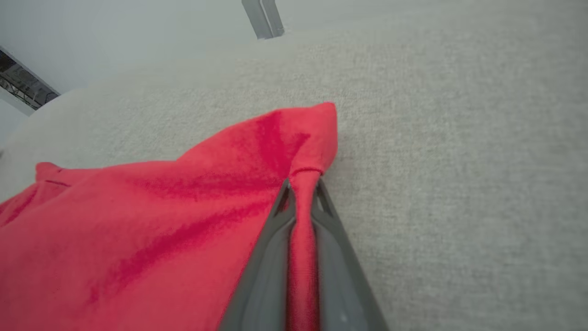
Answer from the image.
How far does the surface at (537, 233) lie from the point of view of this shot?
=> 8.6 cm.
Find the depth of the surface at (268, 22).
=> 55.6 cm.
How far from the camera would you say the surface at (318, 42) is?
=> 22.1 cm.
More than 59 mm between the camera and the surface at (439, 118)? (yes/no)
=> Yes.
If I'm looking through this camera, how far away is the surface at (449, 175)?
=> 10.8 cm.
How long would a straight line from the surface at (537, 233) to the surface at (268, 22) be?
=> 62.6 cm.
